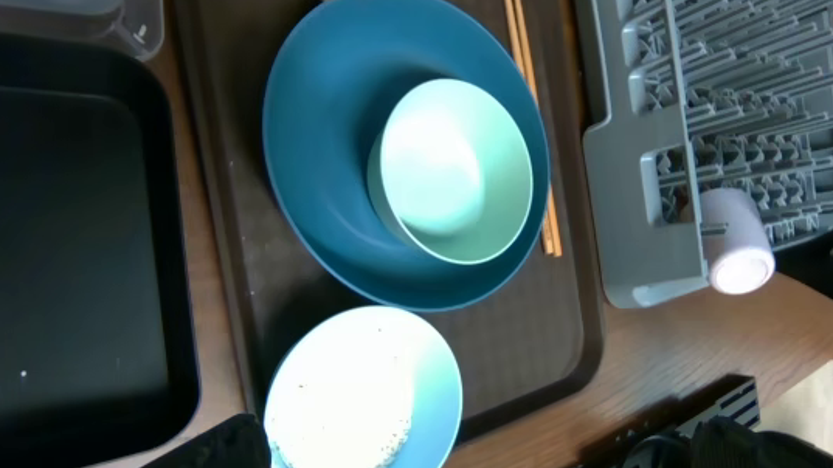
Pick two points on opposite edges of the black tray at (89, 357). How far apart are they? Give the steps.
True span ~ 19.3 cm
Edges: (89, 47), (89, 464)
Span in the image = 464 - 47 = 417 px
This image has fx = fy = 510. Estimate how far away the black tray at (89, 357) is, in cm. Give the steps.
Distance = focal length * true span / span in the image = 510 * 19.3 / 417 = 23.6 cm
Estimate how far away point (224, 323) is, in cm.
28.3
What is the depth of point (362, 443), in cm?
31.6
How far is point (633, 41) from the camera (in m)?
0.424
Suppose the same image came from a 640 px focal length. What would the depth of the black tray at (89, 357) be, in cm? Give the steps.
Distance = focal length * true span / span in the image = 640 * 19.3 / 417 = 29.6 cm
